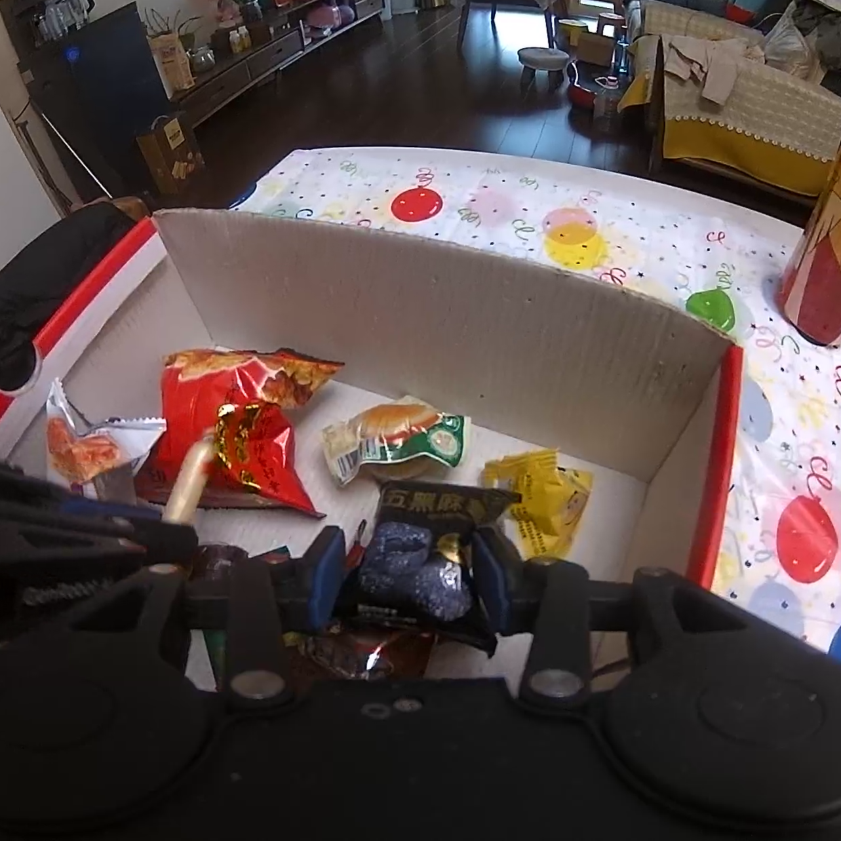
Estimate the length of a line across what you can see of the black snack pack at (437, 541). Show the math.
Physical span ≈ 4.1 cm
Opposite edges: (415, 628), (453, 483)
Span in pixels = √((453 - 415)² + (628 - 483)²) = 150 px
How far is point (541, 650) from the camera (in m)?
0.065
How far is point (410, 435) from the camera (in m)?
0.222
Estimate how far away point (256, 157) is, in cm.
193.0
